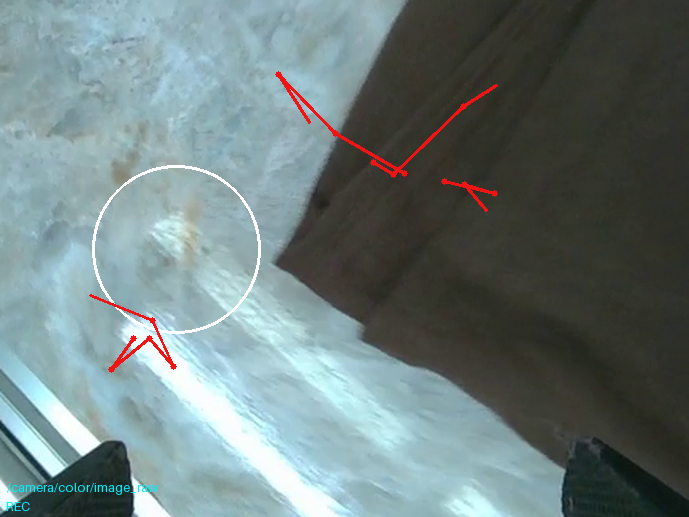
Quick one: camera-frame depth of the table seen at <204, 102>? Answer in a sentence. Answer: Relative to the camera, the table seen at <204, 102> sits at a depth of 27.2 centimetres.
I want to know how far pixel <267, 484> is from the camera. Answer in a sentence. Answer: The image puts pixel <267, 484> at a depth of 25.5 centimetres.
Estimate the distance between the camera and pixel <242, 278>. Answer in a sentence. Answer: The z-distance from the camera to pixel <242, 278> is 26.3 centimetres.
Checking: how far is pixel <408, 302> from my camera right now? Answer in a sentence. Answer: The distance between the lens and pixel <408, 302> is 24.6 centimetres.
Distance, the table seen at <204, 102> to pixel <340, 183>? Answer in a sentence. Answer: The distance from the table seen at <204, 102> to pixel <340, 183> is 7.3 centimetres.
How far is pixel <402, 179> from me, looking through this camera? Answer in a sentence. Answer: Seen from the camera, pixel <402, 179> lies at a depth of 24.7 centimetres.
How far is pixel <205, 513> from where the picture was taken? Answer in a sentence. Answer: The scene depth at pixel <205, 513> is 26.1 centimetres.
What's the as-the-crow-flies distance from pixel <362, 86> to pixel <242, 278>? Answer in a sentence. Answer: The Euclidean distance from pixel <362, 86> to pixel <242, 278> measures 9.4 centimetres.
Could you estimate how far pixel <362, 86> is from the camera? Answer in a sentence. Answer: Pixel <362, 86> appears at a camera distance of 25.6 centimetres.
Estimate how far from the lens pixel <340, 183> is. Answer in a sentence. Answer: The camera is separated from pixel <340, 183> by 25.5 centimetres.
